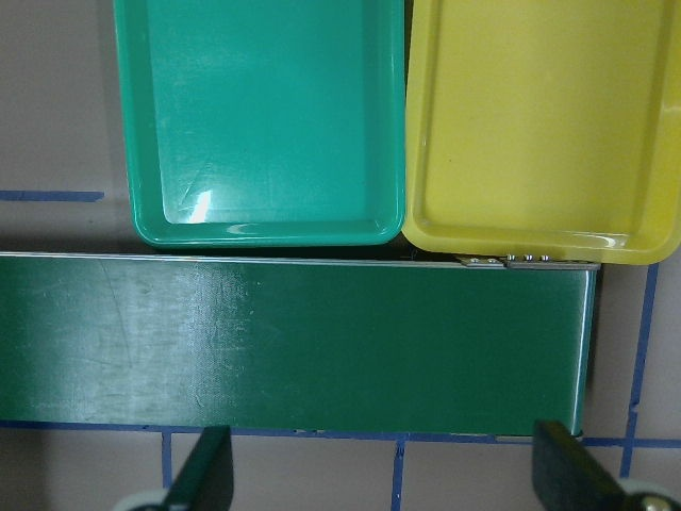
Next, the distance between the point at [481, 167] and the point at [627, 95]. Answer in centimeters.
14.9 cm.
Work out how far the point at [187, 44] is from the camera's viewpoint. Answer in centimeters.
45.5 cm.
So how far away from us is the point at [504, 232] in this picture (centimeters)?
47.4 cm.
